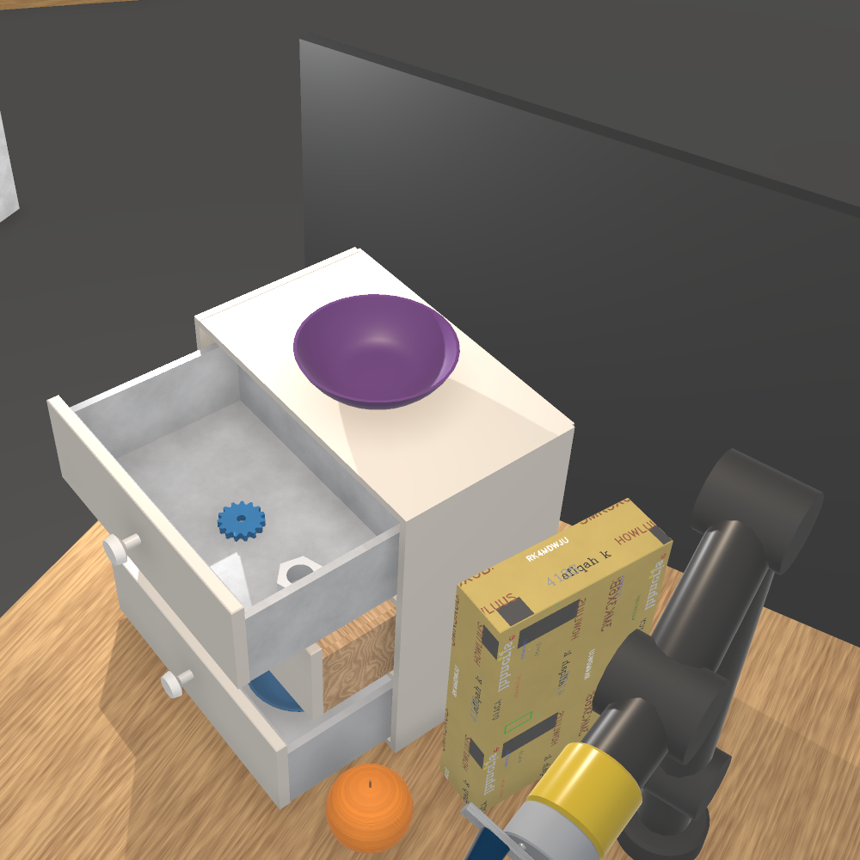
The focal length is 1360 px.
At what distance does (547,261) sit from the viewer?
162.1 centimetres

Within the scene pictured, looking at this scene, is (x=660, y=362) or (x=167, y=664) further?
(x=660, y=362)

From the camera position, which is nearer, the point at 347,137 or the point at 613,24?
the point at 347,137

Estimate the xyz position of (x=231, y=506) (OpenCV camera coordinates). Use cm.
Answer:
(-18.6, 7.1, 127.1)

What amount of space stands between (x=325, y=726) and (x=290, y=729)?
0.102 metres

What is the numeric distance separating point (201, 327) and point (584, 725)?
1.775ft

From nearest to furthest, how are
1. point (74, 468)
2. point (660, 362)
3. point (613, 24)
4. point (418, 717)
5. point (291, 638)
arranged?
1. point (291, 638)
2. point (74, 468)
3. point (418, 717)
4. point (660, 362)
5. point (613, 24)

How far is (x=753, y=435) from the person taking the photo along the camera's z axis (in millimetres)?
1627

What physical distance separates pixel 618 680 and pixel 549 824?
0.115 meters

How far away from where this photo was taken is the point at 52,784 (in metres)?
1.326

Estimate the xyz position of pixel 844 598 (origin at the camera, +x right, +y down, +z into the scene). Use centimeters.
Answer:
(52.4, 21.4, 171.6)

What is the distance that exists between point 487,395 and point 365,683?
11.59 inches

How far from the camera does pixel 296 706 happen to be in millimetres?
1380

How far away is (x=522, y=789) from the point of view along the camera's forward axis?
1.345m

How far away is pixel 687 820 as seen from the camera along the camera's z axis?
4.166 feet

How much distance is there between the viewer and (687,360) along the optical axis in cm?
160.8

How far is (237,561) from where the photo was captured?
123.3 centimetres
